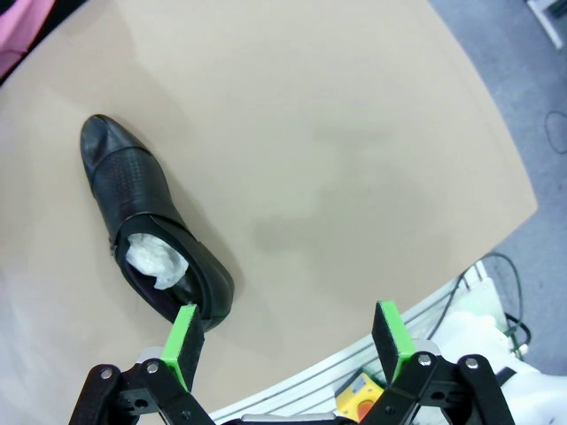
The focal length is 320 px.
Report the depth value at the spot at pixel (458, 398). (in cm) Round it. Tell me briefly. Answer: Seen from the camera, the spot at pixel (458, 398) lies at a depth of 8 cm.
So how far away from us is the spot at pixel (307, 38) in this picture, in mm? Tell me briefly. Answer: From where the picture was taken, the spot at pixel (307, 38) is about 333 mm away.
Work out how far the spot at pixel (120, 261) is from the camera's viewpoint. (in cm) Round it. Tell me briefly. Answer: Seen from the camera, the spot at pixel (120, 261) lies at a depth of 27 cm.
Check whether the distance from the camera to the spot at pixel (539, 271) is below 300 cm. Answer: yes
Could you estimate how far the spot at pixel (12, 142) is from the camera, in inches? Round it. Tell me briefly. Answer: The distance from the camera to the spot at pixel (12, 142) is 14 in.
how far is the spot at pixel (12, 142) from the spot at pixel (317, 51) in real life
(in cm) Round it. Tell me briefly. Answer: From the spot at pixel (317, 51) to the spot at pixel (12, 142) it is 45 cm.
